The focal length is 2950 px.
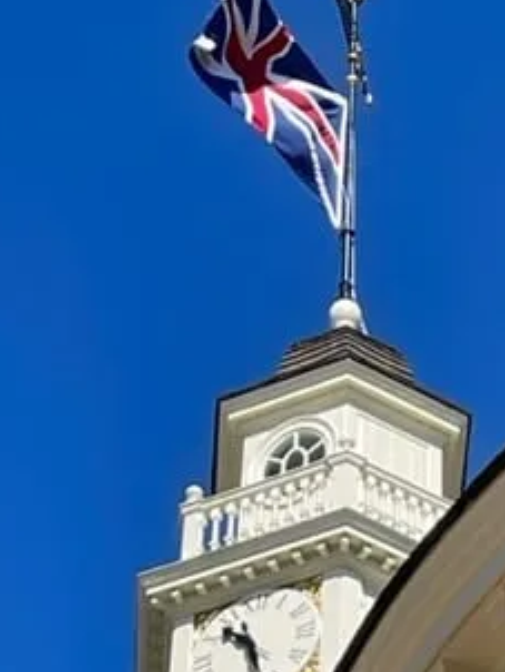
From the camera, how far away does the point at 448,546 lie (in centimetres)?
1403

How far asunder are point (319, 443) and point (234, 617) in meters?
3.84

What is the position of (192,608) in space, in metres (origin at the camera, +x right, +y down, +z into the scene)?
(-0.74, 3.36, 36.42)

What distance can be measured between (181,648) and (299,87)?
1085 centimetres

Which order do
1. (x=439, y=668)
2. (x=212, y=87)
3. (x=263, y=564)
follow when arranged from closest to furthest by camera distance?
(x=439, y=668) → (x=263, y=564) → (x=212, y=87)

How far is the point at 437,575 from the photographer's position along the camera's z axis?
46.3 feet

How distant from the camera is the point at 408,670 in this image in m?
14.3

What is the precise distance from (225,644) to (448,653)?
2175cm

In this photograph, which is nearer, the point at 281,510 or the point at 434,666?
the point at 434,666

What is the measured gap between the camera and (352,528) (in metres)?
35.8

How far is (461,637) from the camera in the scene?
1402 cm

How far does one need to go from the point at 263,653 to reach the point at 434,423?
18.7 feet

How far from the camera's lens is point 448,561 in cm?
1405

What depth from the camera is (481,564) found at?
13940mm

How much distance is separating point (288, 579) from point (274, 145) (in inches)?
364

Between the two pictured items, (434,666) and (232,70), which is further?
(232,70)

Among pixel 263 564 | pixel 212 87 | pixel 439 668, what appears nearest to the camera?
pixel 439 668

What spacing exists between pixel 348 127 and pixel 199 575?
35.5ft

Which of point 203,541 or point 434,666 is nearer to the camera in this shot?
point 434,666

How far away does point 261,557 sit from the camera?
36154 millimetres

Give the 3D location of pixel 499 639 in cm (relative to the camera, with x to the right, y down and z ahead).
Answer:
(116, 143, 1391)

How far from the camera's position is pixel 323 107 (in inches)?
1741

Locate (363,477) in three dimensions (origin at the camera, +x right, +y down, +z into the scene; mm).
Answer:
(1394, 1770, 37000)
